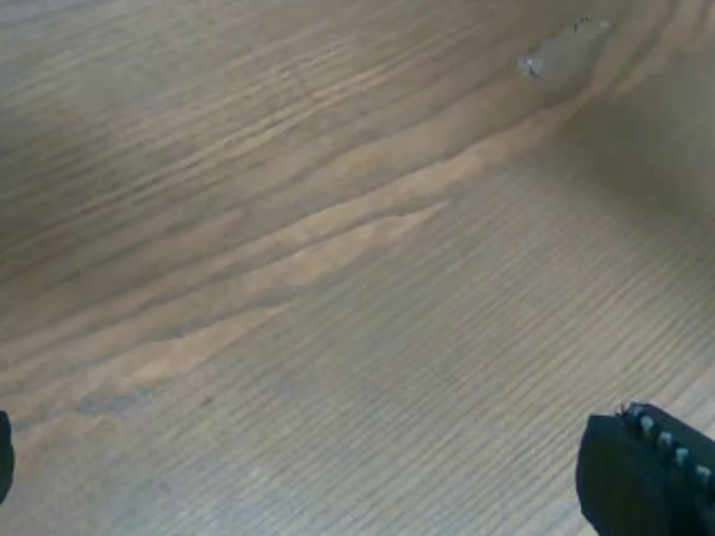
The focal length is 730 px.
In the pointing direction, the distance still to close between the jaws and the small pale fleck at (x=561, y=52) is 0.374 meters.
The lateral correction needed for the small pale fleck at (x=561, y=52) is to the right.
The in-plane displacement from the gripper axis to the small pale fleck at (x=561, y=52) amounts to 0.163 meters to the right and 0.049 meters down.
